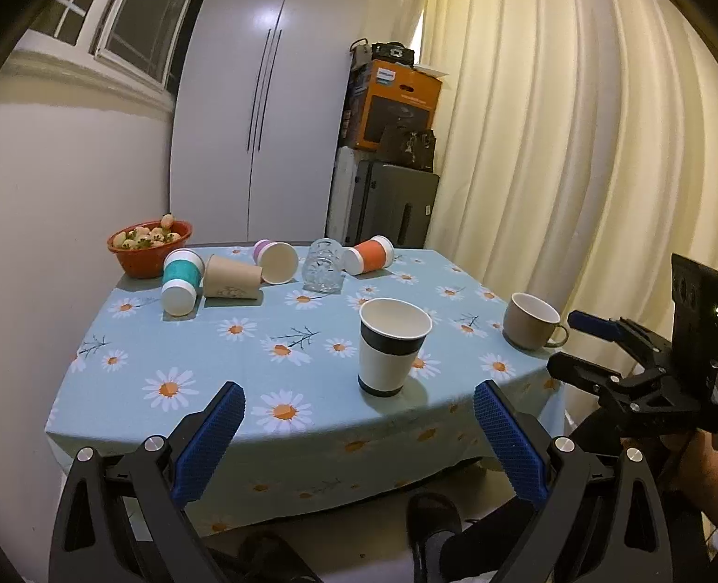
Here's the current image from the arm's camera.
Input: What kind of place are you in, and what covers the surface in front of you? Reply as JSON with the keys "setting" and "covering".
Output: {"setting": "indoor room", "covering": "light blue cloth with a daisy pattern"}
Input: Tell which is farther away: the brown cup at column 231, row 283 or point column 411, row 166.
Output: Point column 411, row 166 is the farther one.
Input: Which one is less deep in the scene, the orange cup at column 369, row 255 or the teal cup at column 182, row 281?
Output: The teal cup, by the look of it.
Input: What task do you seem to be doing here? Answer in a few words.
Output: Probably picking up or moving cups
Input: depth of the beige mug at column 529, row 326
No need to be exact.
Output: The depth is 40 cm.
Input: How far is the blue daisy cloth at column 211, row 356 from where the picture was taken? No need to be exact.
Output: Depth: 31 cm.
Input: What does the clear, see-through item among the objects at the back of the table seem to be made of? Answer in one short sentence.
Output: It seems to be made of clear glass or plastic.
